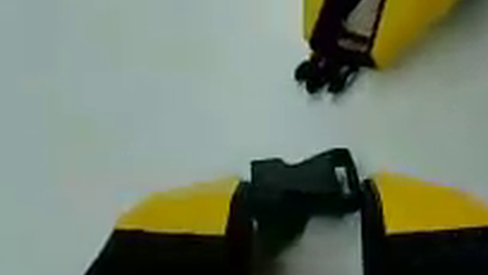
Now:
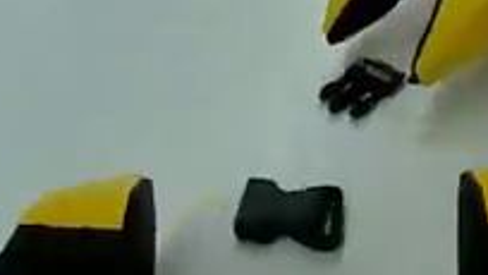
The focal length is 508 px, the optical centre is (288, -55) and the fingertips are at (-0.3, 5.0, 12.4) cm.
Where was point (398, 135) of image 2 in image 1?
[378, 101]
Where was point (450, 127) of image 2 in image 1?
[422, 87]
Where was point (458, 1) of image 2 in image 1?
out of view
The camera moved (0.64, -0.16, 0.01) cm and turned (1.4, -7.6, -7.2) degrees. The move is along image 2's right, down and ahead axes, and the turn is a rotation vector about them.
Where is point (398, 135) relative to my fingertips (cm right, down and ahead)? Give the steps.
In image 1: (378, 101)
Lens distortion: too large to triangulate
Estimated depth ≈ 16.8 cm
Right of the camera ≈ 3.9 cm
Down from the camera ≈ 6.7 cm
Offset = (right, down, depth) − fingertips = (3.9, 6.7, 16.8) − (-0.3, 5.0, 12.4) = (4.2, 1.7, 4.4) cm
Is that point where the fingertips would close? no
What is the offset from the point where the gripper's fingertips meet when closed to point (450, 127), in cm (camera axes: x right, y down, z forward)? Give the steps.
In image 1: (422, 87)
Lens distortion: too large to triangulate
Estimated depth ≈ 16.8 cm
Right of the camera ≈ 5.8 cm
Down from the camera ≈ 6.6 cm
Offset = (right, down, depth) − fingertips = (5.8, 6.6, 16.8) − (-0.3, 5.0, 12.4) = (6.1, 1.6, 4.4) cm
Is that point where the fingertips would close? no
